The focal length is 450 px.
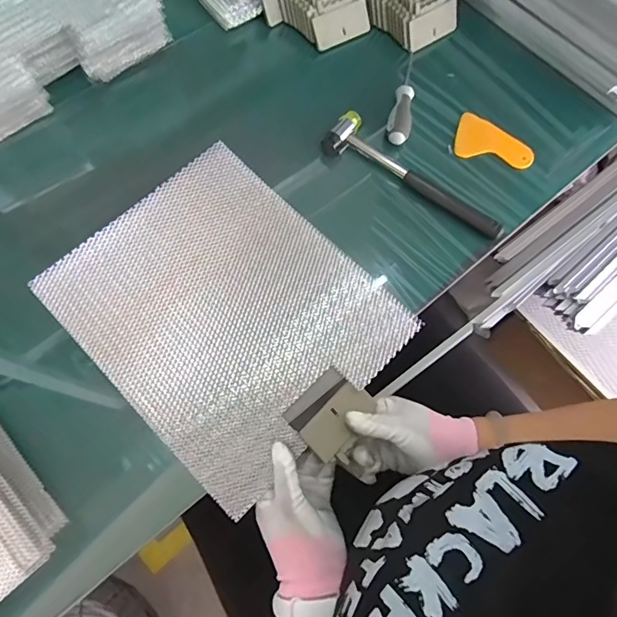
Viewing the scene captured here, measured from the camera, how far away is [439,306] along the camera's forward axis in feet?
4.155

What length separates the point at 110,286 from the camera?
1.599ft

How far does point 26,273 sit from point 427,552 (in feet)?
2.976

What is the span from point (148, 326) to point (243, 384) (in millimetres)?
121

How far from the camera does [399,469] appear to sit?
0.501 meters

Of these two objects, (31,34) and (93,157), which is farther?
(93,157)

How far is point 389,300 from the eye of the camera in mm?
495

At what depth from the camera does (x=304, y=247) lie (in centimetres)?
51.4

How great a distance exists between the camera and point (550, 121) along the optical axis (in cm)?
65.6

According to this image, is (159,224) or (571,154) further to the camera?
(571,154)

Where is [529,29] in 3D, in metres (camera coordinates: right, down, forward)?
(0.301, -0.379, 0.601)

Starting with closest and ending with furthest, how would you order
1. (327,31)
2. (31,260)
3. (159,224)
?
(159,224) → (327,31) → (31,260)

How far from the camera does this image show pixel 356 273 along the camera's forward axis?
50.4 cm

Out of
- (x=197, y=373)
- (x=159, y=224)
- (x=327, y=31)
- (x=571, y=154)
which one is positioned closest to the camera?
(x=197, y=373)

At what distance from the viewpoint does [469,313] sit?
1.248 m

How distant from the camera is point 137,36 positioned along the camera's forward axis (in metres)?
0.535

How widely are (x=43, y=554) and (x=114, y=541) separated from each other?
40.5cm

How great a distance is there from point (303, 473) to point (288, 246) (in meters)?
0.250

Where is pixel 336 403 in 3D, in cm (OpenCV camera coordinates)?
(3.0, 10.0, 46.9)

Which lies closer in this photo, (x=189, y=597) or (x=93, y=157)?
(x=93, y=157)

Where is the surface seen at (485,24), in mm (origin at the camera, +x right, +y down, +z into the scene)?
(263, -420, 655)

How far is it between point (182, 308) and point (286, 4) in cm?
44.3

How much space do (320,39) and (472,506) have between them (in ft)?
1.957
